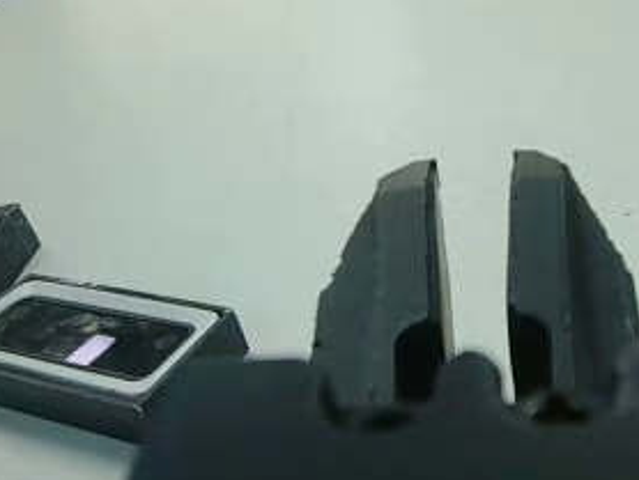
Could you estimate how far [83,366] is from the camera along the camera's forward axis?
0.269 metres

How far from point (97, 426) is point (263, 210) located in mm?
145

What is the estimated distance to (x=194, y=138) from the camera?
0.482 meters

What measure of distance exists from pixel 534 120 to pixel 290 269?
0.179 meters

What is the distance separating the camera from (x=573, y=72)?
444 mm

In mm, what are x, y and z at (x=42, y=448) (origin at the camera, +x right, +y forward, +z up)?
(-93, 271, -72)

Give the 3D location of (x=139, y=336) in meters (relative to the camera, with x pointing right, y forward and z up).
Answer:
(-0.063, 0.274, -0.035)

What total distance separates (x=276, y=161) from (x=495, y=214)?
15.2cm

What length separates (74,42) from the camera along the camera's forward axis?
759 mm

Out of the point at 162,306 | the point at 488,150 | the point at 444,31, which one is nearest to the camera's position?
the point at 162,306

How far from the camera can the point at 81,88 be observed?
2.044 feet

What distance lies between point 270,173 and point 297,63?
196 mm

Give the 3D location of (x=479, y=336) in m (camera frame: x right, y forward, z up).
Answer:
(0.060, 0.256, -0.037)

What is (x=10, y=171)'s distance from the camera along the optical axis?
0.496m

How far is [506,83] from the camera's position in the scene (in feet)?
1.480

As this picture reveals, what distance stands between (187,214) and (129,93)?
9.16 inches

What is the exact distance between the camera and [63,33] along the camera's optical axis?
79.9 centimetres

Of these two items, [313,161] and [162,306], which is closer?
[162,306]

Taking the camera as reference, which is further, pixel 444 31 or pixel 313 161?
pixel 444 31

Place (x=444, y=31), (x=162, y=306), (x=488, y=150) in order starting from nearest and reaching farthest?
(x=162, y=306)
(x=488, y=150)
(x=444, y=31)

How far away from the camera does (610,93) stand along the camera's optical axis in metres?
0.406

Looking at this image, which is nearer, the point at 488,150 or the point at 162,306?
the point at 162,306

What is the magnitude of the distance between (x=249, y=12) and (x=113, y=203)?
0.394 metres
